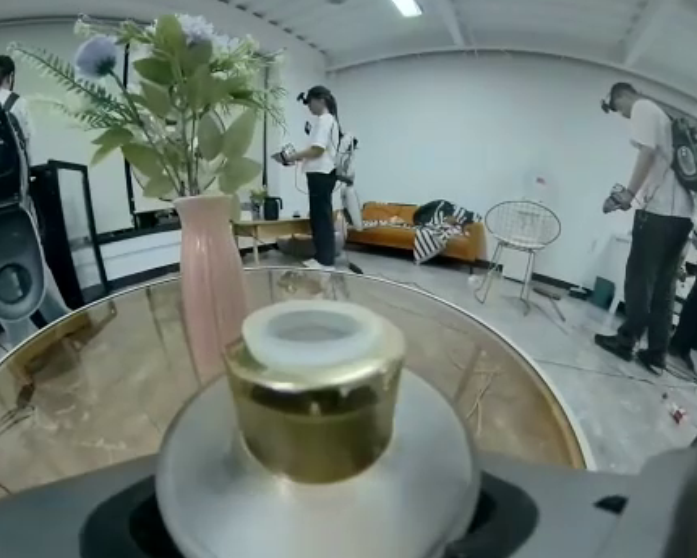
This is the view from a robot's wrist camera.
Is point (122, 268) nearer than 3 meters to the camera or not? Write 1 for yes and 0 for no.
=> 1
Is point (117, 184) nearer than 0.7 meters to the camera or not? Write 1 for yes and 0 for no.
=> 0
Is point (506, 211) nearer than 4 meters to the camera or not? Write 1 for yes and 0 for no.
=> 1
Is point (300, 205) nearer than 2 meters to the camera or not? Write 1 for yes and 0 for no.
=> 0
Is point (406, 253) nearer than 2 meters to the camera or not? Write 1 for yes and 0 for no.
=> 0
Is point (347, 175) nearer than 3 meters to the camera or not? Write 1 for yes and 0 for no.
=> 1
